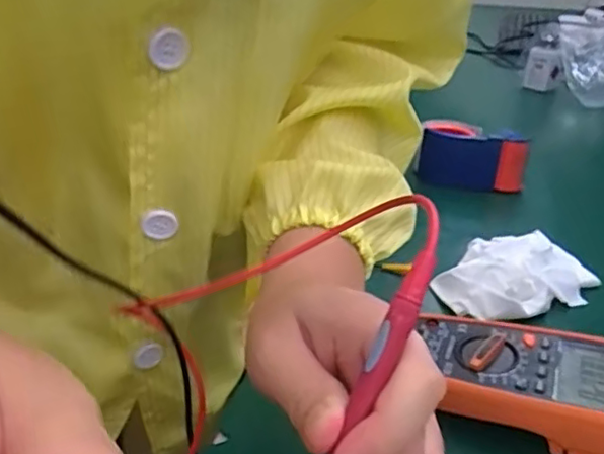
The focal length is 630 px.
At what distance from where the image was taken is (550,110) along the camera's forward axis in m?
1.24

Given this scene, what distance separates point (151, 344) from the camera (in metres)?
0.42

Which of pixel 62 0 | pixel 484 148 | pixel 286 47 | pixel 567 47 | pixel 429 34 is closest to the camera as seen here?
pixel 62 0

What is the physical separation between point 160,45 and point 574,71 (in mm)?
1074

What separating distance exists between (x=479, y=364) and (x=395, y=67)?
0.22 metres

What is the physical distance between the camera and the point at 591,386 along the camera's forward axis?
0.44 meters

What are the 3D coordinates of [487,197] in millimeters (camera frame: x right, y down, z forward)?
(243, -39, 828)

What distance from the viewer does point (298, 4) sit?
323 mm

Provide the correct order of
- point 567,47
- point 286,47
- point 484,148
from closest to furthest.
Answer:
point 286,47 < point 484,148 < point 567,47

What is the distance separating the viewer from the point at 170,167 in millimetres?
334

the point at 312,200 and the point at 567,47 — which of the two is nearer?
the point at 312,200

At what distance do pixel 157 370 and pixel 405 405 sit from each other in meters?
0.26

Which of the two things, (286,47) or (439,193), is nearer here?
(286,47)

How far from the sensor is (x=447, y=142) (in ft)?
2.71

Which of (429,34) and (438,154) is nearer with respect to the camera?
(429,34)

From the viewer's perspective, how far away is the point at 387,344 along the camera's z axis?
8.47 inches

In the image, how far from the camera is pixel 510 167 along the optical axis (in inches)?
31.73

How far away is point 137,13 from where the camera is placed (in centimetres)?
28.5

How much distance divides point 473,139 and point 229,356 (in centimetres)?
48.7

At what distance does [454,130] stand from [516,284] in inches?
12.17

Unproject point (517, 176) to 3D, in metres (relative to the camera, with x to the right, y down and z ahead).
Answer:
(0.277, -0.065, 0.813)

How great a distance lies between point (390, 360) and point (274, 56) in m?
0.18

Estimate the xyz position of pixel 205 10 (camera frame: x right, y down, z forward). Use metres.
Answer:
(-0.045, -0.102, 0.297)
